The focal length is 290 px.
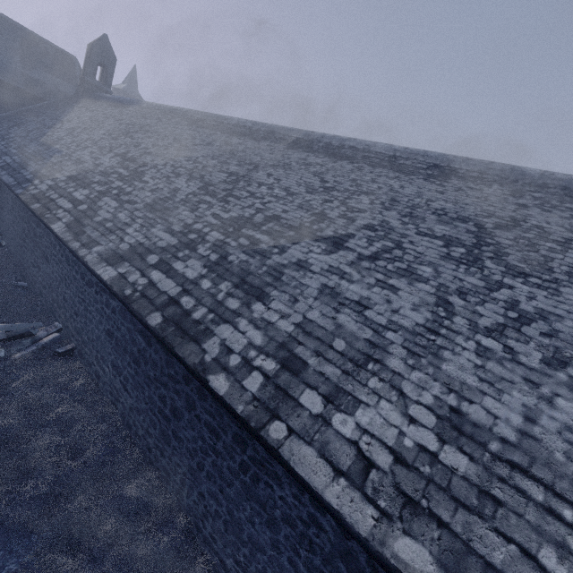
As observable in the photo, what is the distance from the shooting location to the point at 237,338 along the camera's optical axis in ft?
16.3

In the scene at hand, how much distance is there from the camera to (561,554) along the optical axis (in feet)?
9.13

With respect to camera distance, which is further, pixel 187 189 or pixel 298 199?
pixel 187 189

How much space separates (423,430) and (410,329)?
1545 mm

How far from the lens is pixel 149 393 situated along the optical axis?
18.7ft

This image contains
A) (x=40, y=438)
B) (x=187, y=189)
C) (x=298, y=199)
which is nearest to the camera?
(x=40, y=438)

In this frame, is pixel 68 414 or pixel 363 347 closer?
pixel 363 347

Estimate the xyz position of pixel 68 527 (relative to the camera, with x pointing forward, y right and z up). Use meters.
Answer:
(4.34, -3.31, -3.66)

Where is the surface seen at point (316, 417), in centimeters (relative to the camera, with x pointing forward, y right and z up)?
(393, 41, -180)

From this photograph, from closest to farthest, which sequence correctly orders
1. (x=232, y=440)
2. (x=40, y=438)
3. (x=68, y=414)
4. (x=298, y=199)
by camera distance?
1. (x=232, y=440)
2. (x=40, y=438)
3. (x=68, y=414)
4. (x=298, y=199)

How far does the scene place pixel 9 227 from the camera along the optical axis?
11672 mm

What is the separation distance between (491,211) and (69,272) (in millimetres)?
11107

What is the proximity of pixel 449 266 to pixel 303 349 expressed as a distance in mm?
3325

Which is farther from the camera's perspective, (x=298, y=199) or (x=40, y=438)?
(x=298, y=199)

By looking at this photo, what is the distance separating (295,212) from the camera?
760cm

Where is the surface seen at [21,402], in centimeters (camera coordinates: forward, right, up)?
(592, -547, -240)

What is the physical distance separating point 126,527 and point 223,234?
588 cm

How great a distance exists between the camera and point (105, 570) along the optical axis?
4.01 m

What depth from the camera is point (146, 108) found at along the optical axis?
17.3m

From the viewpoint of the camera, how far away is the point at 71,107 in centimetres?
1945

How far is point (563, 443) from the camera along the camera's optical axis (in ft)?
11.1

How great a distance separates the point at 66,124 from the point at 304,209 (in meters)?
17.6

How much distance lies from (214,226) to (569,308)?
24.0 ft
